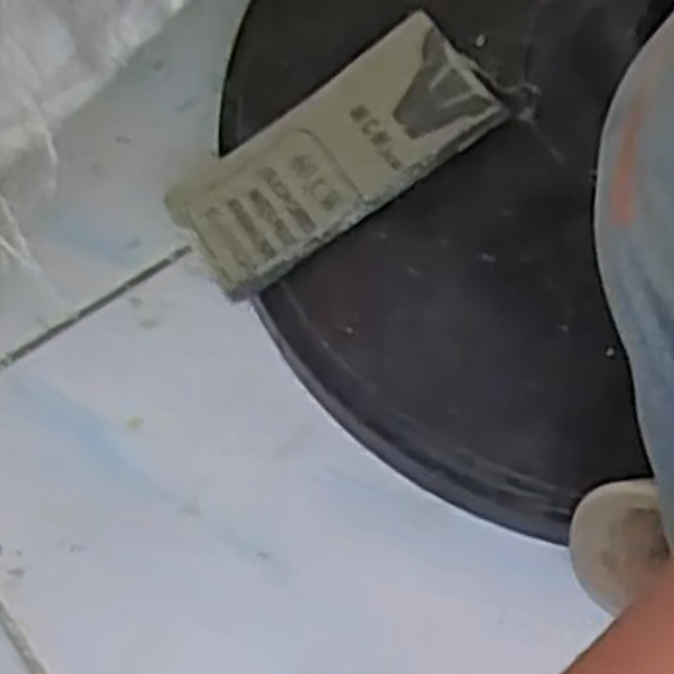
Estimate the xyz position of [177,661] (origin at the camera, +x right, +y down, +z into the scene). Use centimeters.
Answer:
(-6.3, 12.7, 42.2)

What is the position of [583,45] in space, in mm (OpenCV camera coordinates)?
(102, -119, 455)

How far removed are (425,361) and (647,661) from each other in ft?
0.741

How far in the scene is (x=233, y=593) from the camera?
0.433 metres

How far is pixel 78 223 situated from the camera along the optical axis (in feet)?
1.673

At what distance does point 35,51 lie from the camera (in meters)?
0.431

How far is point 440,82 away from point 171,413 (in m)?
0.180

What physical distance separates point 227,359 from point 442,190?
11.6 centimetres

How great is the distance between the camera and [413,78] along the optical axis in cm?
47.5

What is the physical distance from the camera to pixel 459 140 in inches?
17.77

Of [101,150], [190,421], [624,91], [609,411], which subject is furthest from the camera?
[101,150]

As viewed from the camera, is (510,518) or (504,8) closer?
(510,518)

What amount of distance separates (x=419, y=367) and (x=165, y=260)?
0.140 metres

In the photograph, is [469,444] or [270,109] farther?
[270,109]

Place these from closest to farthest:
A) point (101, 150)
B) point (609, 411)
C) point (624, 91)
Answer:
point (624, 91)
point (609, 411)
point (101, 150)

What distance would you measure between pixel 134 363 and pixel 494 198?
170 mm

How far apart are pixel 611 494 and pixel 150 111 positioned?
0.296 meters

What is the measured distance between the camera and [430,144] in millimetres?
457

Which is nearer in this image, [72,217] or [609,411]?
[609,411]

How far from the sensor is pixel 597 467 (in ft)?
1.343

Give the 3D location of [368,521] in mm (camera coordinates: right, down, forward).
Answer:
(13, 76, 441)

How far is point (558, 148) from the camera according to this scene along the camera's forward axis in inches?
18.09

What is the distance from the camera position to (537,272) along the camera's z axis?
17.24 inches
